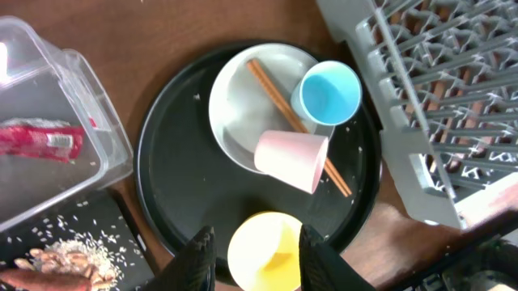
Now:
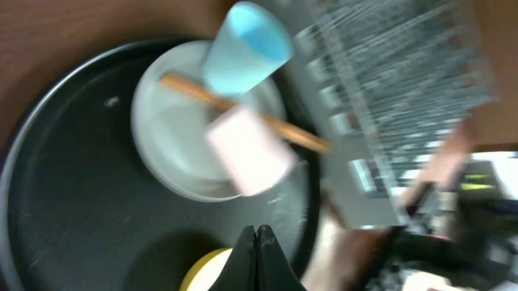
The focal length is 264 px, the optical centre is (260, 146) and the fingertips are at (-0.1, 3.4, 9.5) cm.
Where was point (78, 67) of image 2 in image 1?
[175, 76]
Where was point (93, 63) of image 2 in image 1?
[184, 72]
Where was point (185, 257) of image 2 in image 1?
[245, 210]
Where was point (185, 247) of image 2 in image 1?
[245, 203]
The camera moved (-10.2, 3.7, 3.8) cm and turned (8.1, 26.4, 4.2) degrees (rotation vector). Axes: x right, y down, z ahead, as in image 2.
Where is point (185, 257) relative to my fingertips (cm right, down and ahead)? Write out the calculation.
In image 1: (245, 210)
Lens distortion: small
Without the rotation = (245, 210) rotated by (-8.1, -26.4, -4.2) degrees = (113, 271)
Disparity in x = 113 − 185 = -72 px
Pixels from centre = 113 − 260 = -147 px
Depth = (focal length × move right − pixels from centre × move ahead) ÷ disparity = (264 × (-10.2) − (-147) × 3.8) ÷ (-72) = (-2692.8 − (-558.6)) ÷ (-72) = -2134.2 ÷ (-72) = 29.6 cm
Right of the camera ≈ -8.4 cm
Down from the camera ≈ 12.6 cm
From the fingertips = (right, down, depth) − fingertips = (-8.4, 12.6, 29.6) − (-0.1, 3.4, 9.5) = (-8.3, 9.2, 20.1) cm
Between the fingers? no
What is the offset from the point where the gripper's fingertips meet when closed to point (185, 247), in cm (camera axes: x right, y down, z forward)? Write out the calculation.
In image 1: (245, 203)
Lens distortion: small
Without the rotation = (245, 203) rotated by (-8.1, -26.4, -4.2) degrees = (113, 262)
Disparity in x = 113 − 185 = -72 px
Pixels from centre = 113 − 260 = -147 px
Depth = (focal length × move right − pixels from centre × move ahead) ÷ disparity = (264 × (-10.2) − (-147) × 3.8) ÷ (-72) = (-2692.8 − (-558.6)) ÷ (-72) = -2134.2 ÷ (-72) = 29.6 cm
Right of the camera ≈ -8.4 cm
Down from the camera ≈ 11.5 cm
From the fingertips = (right, down, depth) − fingertips = (-8.4, 11.5, 29.6) − (-0.1, 3.4, 9.5) = (-8.3, 8.1, 20.1) cm
Between the fingers? no
